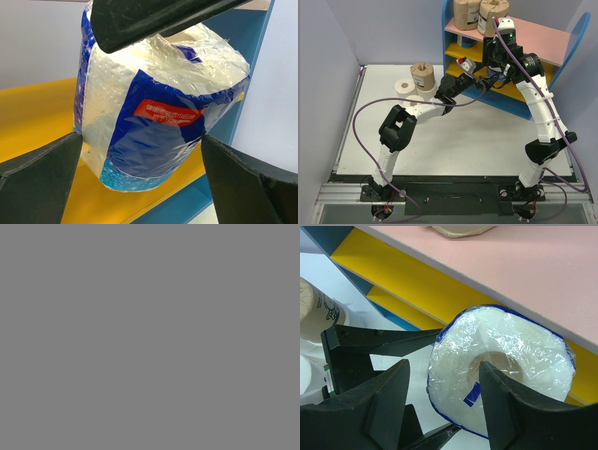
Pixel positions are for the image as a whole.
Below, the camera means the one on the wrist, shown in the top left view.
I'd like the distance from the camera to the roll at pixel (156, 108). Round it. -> Approx. 9 cm.
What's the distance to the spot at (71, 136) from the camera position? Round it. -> Approx. 14 cm.
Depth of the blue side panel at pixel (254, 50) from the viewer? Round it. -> Approx. 30 cm.
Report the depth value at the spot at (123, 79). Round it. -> Approx. 9 cm.
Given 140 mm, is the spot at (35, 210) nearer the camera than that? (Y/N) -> Y.
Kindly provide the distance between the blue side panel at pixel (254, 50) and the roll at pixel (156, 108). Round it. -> Approx. 27 cm.
